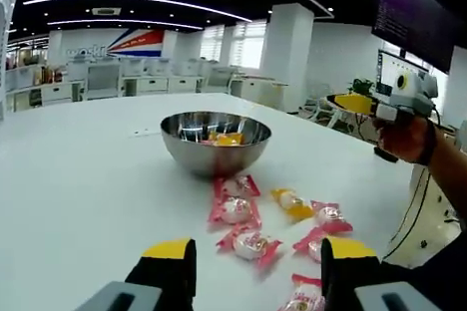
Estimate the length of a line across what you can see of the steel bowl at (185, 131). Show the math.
Actual span ≈ 16.0 cm
Opposite edges: (165, 144), (266, 144)
Span in pixels = 266 - 165 = 101 px
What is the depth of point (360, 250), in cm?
7.9
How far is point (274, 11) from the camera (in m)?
4.164
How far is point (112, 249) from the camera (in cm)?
17.3
